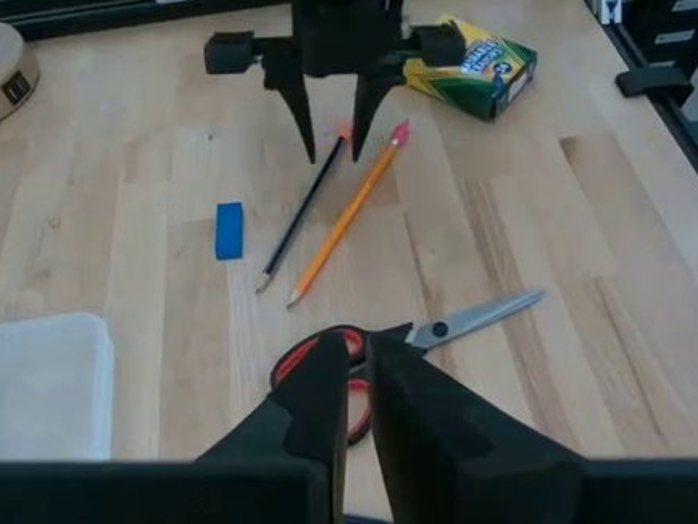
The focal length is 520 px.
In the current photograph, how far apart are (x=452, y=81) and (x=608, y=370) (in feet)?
0.867

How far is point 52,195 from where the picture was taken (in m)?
0.434

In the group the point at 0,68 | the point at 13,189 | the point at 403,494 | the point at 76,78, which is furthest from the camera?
the point at 76,78

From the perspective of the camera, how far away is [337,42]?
31.6 cm

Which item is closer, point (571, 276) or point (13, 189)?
point (571, 276)

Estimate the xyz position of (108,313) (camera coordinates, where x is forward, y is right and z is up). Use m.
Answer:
(0.372, -0.178, -0.038)

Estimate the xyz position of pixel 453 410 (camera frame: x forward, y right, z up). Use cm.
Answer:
(7.2, 1.4, -2.0)

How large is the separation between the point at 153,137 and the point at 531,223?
333 mm

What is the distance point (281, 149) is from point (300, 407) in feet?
1.327

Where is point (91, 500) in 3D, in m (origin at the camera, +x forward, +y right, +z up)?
(0.034, -0.018, -0.016)

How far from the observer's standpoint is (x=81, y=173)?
446 mm

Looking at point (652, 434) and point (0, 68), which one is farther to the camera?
point (0, 68)

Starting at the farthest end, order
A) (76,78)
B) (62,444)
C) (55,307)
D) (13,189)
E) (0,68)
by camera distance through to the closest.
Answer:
(76,78)
(0,68)
(13,189)
(55,307)
(62,444)

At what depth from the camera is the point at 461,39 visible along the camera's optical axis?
1.183ft

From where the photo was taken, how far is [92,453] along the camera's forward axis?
1.036ft

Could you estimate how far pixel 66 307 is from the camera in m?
0.376

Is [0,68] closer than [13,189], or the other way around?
[13,189]

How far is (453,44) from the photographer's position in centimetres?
35.9

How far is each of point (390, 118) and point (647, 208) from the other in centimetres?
21.5

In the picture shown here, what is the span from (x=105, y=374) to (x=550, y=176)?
1.190 ft

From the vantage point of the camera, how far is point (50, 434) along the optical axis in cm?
32.2

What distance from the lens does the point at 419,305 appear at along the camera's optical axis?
0.370m

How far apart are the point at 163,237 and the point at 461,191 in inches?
9.48
